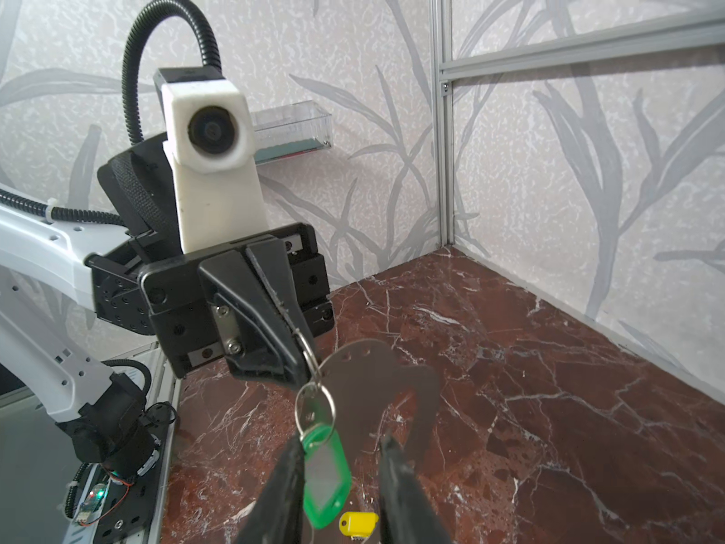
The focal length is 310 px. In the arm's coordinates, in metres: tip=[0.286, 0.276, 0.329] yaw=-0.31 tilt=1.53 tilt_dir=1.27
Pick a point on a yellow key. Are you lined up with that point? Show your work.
Yellow key: pixel (356, 522)
Spot straight below the gripper: below the image
Offset right in the image ~ -0.036 m
Offset up in the image ~ 0.121 m
Image right, in the arm's axes = (cos(yaw), sin(yaw)) = (cos(-0.31), sin(-0.31)) = (0.952, -0.305)
Image up, in the arm's axes = (-sin(yaw), cos(yaw)) = (0.305, 0.952)
Move = offset right * image right + offset up * image up = -0.036 * (0.952, -0.305) + 0.121 * (0.305, 0.952) = (0.003, 0.126) m
New position = tip + move = (0.286, 0.276) + (0.003, 0.126) = (0.289, 0.402) m
Distance to move = sqrt(0.003**2 + 0.126**2) = 0.126 m
Lined up (within 0.02 m)? 0.126 >= 0.02, so no
